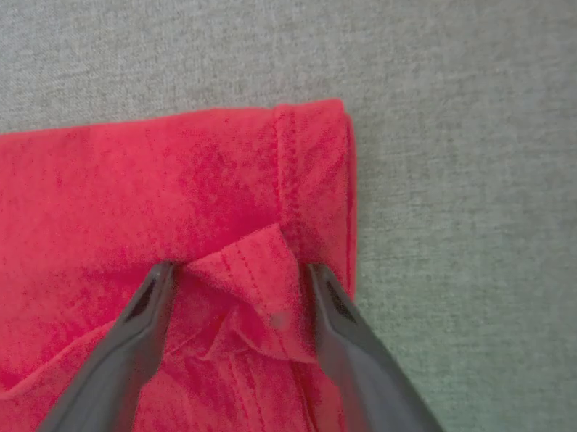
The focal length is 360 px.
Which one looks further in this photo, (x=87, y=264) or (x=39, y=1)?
(x=39, y=1)

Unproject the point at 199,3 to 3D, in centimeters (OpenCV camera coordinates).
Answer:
(-2.9, -7.0, 11.6)

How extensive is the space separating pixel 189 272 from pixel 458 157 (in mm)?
80

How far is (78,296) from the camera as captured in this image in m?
0.099

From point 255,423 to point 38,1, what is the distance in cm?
16.5

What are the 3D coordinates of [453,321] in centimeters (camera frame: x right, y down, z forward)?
(4.4, 2.8, 10.1)

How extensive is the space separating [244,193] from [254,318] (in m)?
0.034

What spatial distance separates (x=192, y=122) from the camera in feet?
0.323

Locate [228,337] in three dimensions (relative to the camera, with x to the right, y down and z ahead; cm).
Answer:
(-1.7, 3.4, 9.7)

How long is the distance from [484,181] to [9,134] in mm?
146

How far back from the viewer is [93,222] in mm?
99

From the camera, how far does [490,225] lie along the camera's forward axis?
0.335 feet

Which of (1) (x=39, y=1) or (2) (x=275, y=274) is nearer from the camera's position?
(2) (x=275, y=274)

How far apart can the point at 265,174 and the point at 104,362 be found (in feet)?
0.191

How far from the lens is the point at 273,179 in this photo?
96 mm

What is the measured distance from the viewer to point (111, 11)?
4.70 inches

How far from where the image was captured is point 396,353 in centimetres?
10.1

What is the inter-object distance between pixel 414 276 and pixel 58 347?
0.107 m

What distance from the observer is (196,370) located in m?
0.099

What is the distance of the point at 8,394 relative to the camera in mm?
100
